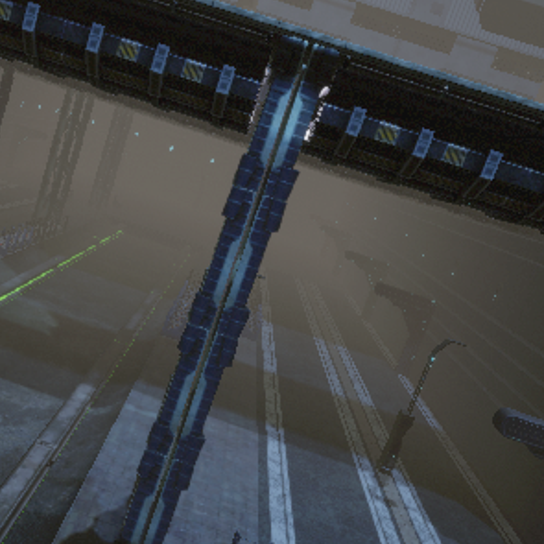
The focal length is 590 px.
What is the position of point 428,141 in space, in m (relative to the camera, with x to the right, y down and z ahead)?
(2.88, -2.51, 11.57)

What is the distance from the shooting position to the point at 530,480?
2311 cm

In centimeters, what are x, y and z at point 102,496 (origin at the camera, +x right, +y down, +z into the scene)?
(-460, 596, 1548)

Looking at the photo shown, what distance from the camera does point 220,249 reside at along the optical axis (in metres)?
11.9

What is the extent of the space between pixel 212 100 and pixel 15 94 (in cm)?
5692

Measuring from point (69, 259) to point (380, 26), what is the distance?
33650mm

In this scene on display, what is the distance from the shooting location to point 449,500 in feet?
76.1

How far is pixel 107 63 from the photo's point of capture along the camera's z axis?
11398 mm

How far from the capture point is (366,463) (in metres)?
23.5

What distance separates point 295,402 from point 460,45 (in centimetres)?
3646

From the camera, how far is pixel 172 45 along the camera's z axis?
1134cm

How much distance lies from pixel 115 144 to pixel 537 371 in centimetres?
4277

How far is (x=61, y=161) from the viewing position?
133ft

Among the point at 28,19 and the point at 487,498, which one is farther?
the point at 487,498

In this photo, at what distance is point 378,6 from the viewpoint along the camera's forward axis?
1913 inches

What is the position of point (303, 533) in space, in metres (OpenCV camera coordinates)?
(0.76, 7.48, 17.50)

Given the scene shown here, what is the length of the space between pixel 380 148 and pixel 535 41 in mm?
46120

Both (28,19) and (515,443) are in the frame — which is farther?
(515,443)

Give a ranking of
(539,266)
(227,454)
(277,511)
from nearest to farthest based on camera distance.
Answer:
(277,511) < (227,454) < (539,266)

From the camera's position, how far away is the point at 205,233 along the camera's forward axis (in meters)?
64.9

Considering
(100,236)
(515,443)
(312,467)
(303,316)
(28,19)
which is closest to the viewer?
(28,19)

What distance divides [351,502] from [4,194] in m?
40.4

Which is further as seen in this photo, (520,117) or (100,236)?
(100,236)
